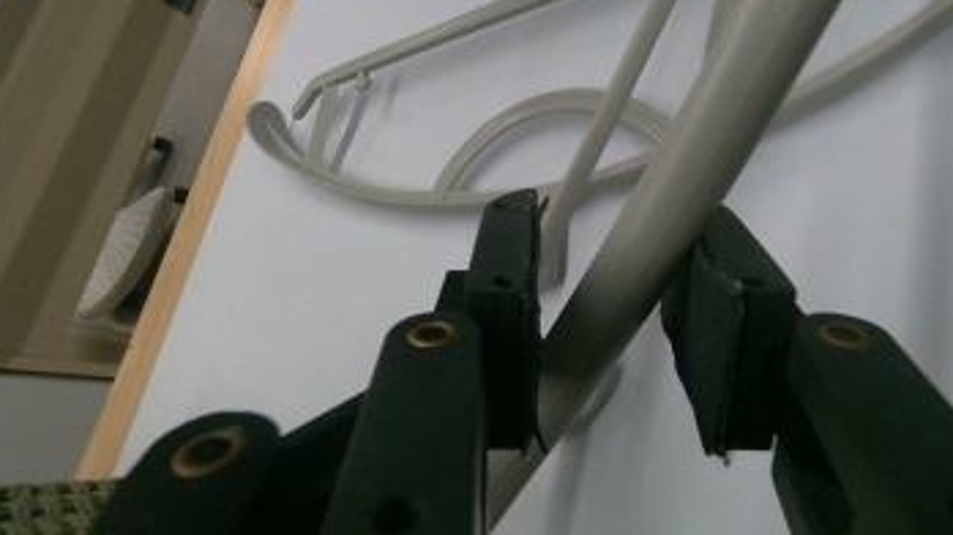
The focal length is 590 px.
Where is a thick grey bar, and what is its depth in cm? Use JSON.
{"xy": [768, 45], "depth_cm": 7.6}
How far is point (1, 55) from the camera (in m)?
1.09
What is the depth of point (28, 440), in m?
1.10
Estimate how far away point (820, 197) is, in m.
0.18
